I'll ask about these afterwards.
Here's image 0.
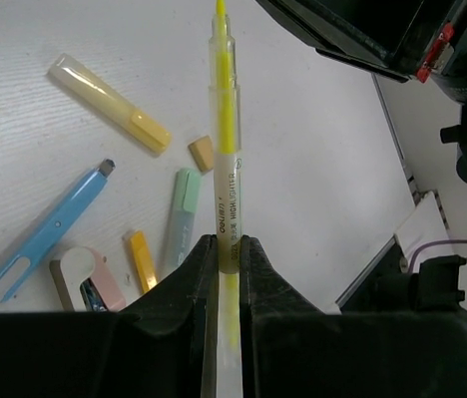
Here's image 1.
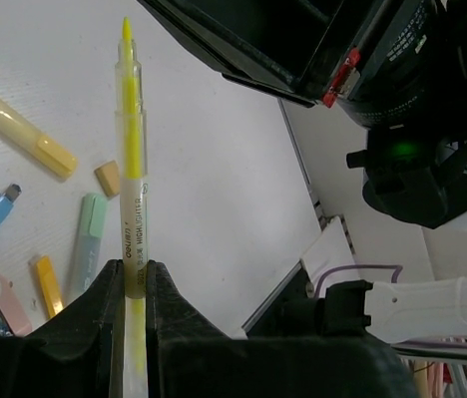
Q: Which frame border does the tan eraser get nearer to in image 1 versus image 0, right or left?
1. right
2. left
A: 2.
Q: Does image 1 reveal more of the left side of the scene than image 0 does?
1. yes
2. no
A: 2.
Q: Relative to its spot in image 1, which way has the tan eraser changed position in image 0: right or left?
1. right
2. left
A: 1.
